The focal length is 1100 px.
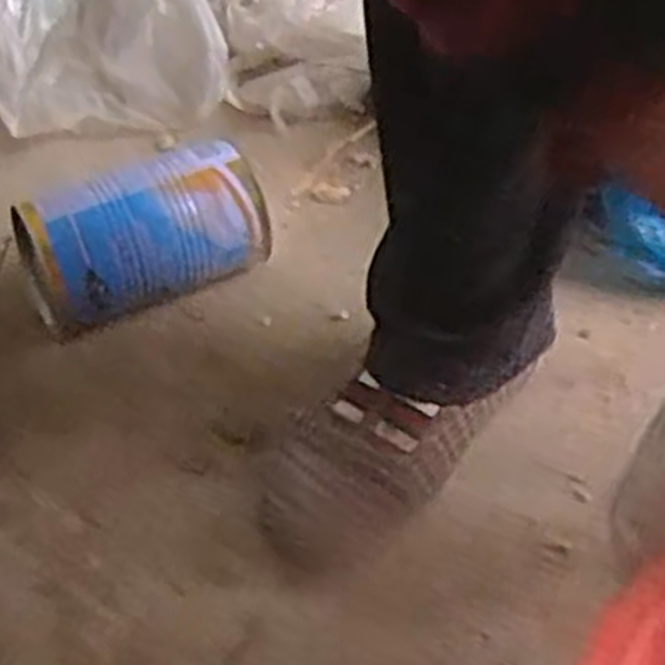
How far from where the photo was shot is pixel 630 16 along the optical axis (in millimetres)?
327

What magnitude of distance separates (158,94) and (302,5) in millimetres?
193

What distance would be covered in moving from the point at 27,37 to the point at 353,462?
2.266ft

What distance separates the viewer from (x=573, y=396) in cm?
74.3

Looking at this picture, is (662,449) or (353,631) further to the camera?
(353,631)

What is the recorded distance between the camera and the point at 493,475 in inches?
27.51

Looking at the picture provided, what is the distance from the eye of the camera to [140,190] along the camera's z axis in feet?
2.586

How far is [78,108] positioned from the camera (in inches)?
42.24

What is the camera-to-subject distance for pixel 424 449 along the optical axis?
0.639m

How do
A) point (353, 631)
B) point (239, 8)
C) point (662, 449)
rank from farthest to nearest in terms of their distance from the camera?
point (239, 8), point (353, 631), point (662, 449)

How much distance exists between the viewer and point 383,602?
2.052 ft

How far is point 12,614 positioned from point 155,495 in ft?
0.371

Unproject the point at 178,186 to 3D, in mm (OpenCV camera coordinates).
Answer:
(-113, -107, 795)

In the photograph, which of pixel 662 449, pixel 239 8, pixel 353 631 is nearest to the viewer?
pixel 662 449

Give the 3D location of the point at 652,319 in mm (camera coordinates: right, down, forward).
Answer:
(217, -11, 780)

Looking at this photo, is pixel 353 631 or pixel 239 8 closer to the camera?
pixel 353 631

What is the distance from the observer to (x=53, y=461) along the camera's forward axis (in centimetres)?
69.9

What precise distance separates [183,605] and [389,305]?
8.14 inches

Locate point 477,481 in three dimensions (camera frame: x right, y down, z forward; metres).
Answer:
(0.086, 0.089, 0.694)

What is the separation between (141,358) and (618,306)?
1.094ft

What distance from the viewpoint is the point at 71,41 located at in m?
1.124

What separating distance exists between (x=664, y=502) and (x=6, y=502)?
1.408 feet
